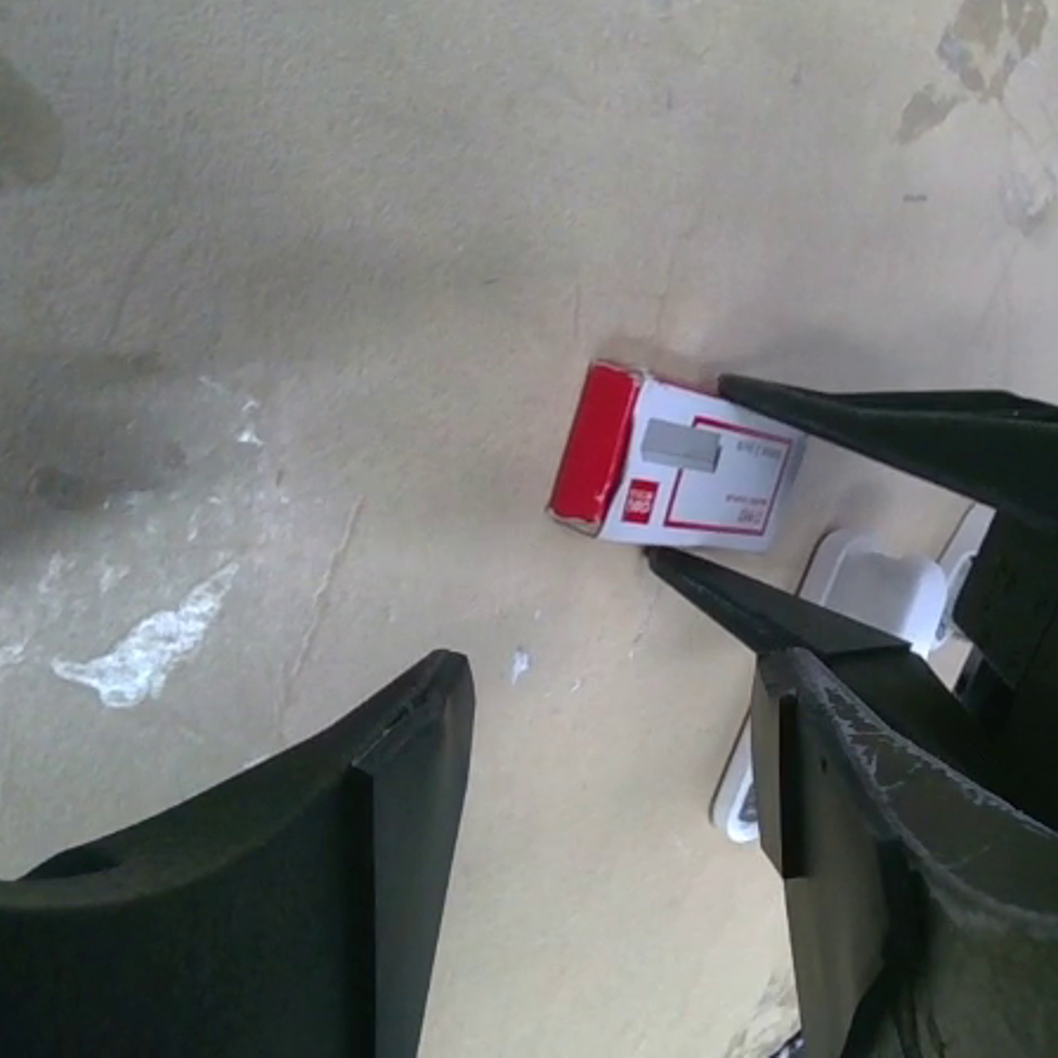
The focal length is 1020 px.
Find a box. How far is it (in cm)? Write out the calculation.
Position in the image: (674, 466)
Edge pixels: (651, 544), (702, 392)
Apparent size = sqrt((702 - 651)**2 + (544 - 392)**2) = 160 px
True size ~ 3.7 cm
Depth = focal length * true size / apparent size = 1020 * 3.7 / 160 = 23.6 cm
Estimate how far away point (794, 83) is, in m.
0.247
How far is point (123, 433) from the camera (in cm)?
15.4
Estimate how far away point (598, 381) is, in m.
0.222
